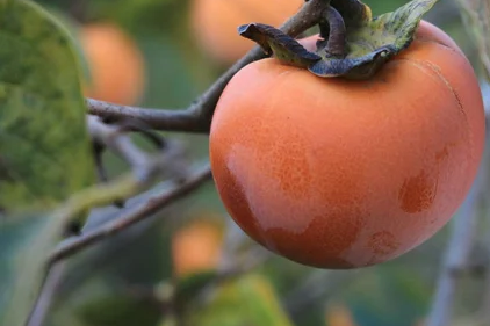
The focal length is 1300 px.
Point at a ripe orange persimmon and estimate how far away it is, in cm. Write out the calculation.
Location: (350, 154)
Edge pixels: (217, 187), (482, 120)
Size in pixels = sqrt((482 - 217)^2 + (187 - 120)^2) = 273 px
Actual size ≈ 7.1 cm
Distance = focal length * actual size / size in pixels = 1300 * 7.1 / 273 = 33.8 cm
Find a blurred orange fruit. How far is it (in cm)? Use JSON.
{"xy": [244, 6], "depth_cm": 74.1}
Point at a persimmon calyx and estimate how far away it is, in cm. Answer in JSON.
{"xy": [347, 36], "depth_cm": 36.5}
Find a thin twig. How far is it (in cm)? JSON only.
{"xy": [292, 28], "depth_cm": 35.4}
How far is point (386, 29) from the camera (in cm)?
36.2
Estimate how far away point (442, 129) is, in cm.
33.8
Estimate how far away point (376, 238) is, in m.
0.342
